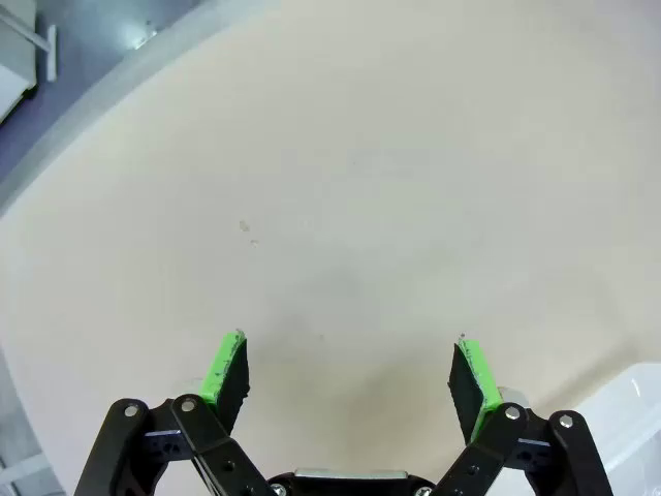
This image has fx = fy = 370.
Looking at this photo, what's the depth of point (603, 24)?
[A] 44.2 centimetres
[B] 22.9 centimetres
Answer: [B] 22.9 centimetres
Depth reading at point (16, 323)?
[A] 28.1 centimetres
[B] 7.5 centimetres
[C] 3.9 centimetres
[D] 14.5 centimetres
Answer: [A] 28.1 centimetres
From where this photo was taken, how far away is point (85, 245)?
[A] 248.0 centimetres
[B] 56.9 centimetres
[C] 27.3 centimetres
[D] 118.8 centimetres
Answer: [C] 27.3 centimetres
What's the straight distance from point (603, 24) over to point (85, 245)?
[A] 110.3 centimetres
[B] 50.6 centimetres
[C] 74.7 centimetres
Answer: [B] 50.6 centimetres
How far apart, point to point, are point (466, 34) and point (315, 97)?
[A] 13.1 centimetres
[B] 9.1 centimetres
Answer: [A] 13.1 centimetres
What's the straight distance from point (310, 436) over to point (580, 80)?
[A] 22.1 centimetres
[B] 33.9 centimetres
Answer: [B] 33.9 centimetres
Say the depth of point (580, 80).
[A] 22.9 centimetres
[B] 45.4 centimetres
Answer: [A] 22.9 centimetres
